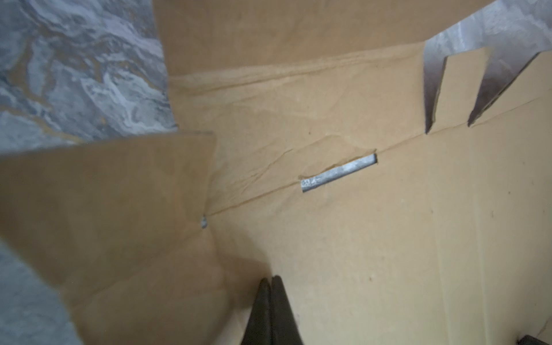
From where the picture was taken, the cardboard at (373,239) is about 12.3 cm away.
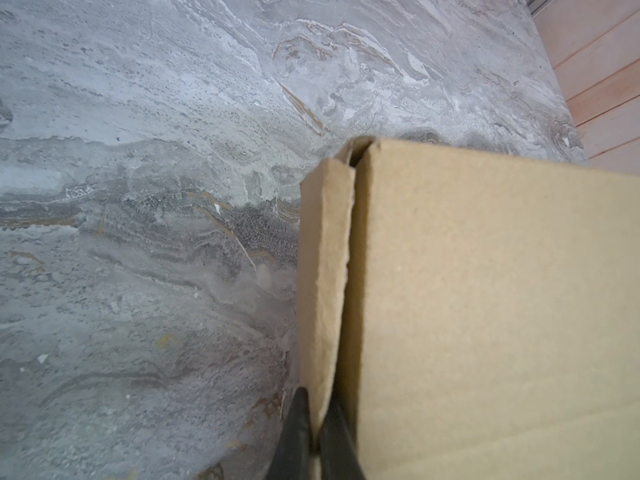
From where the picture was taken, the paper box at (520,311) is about 9.5 cm away.
